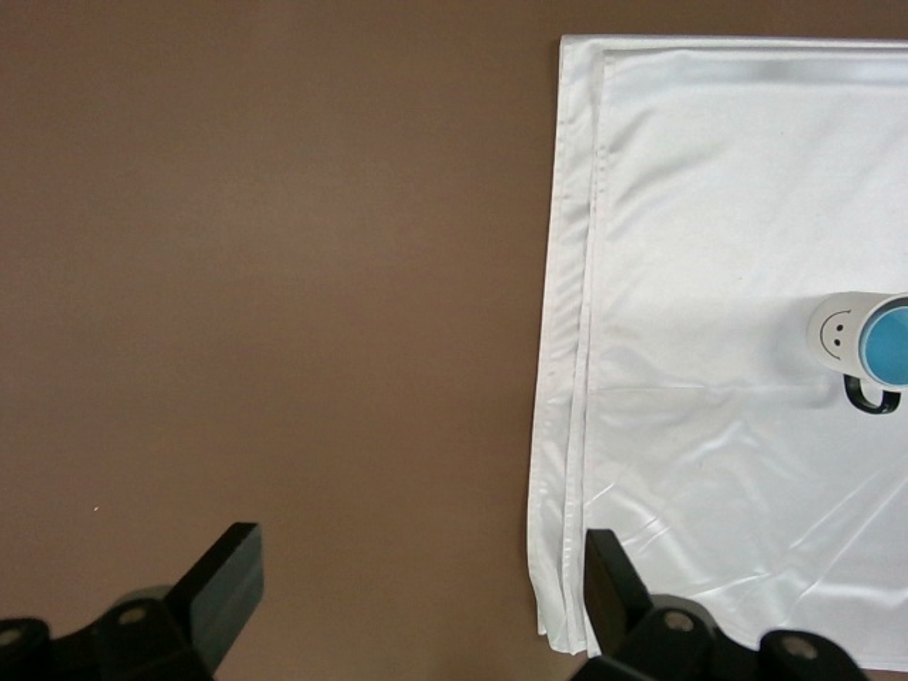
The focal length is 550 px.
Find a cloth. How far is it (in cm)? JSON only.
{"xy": [729, 192], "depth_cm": 58.1}
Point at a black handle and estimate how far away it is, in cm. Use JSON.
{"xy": [887, 405], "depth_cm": 59.9}
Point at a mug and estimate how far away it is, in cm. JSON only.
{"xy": [856, 329], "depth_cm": 52.2}
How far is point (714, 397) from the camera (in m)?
0.616
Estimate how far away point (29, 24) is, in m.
0.574
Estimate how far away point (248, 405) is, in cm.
63.2
